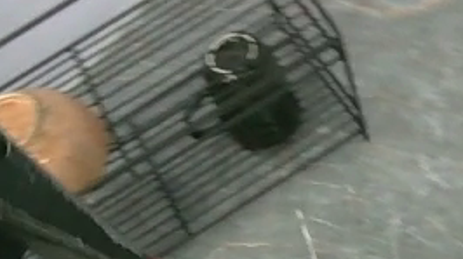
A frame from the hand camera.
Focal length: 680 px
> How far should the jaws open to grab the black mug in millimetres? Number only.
76
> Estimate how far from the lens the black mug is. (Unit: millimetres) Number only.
658
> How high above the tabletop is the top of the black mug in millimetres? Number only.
125
